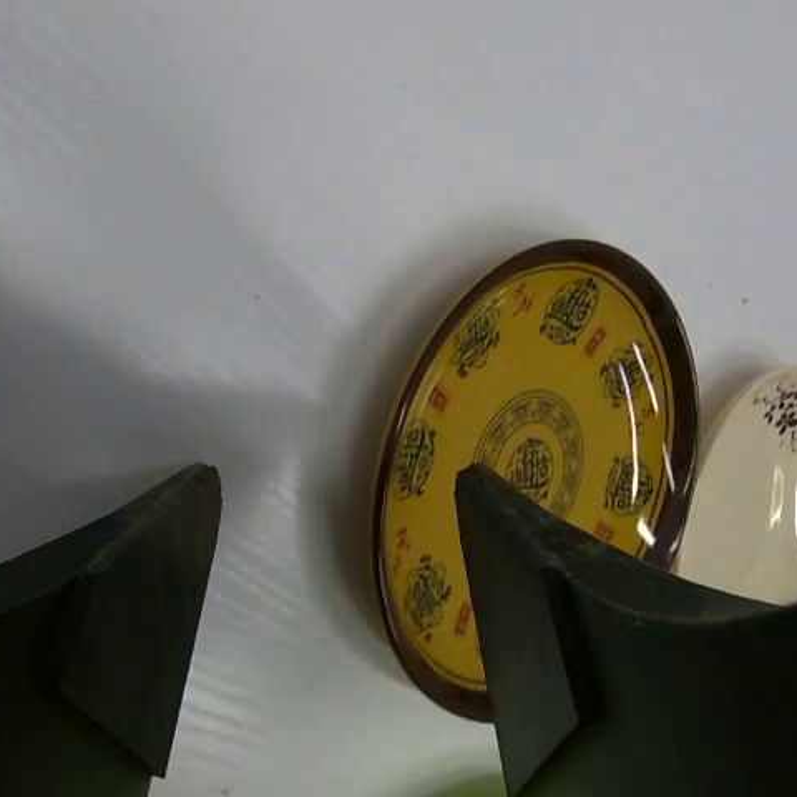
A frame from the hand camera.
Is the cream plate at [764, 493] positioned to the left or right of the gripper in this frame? right
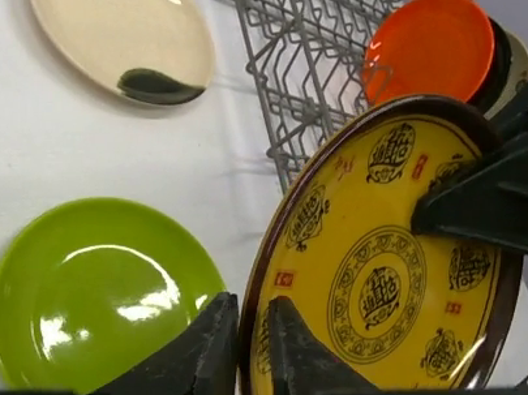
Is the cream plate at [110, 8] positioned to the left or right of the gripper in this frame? left
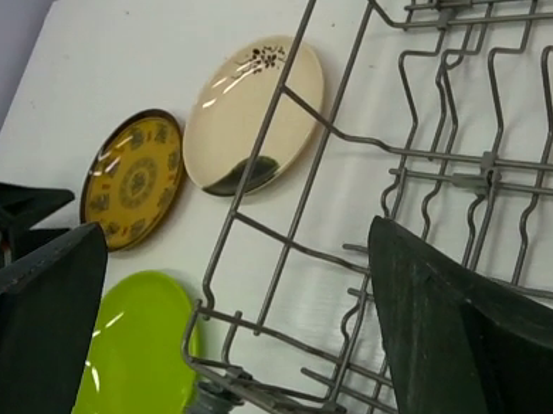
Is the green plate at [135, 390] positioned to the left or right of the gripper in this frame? left
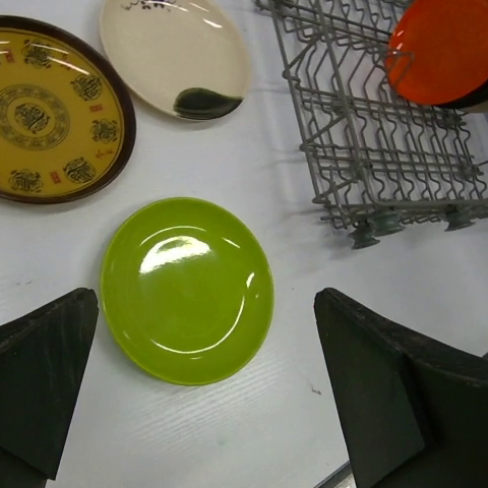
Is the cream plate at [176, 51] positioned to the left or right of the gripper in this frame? left
